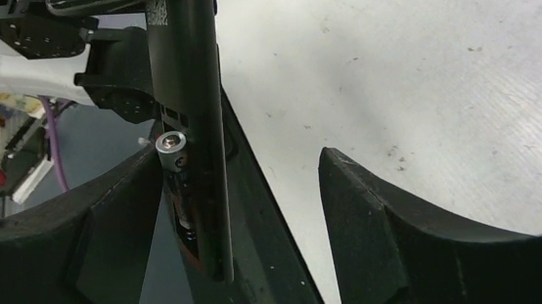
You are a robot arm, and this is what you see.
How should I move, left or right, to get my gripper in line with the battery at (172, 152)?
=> Easy: left.
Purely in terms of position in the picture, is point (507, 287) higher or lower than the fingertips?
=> Point (507, 287) is lower in the picture.
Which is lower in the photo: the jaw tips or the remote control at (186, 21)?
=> The jaw tips are lower in the photo.
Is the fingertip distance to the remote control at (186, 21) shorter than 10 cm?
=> Yep.
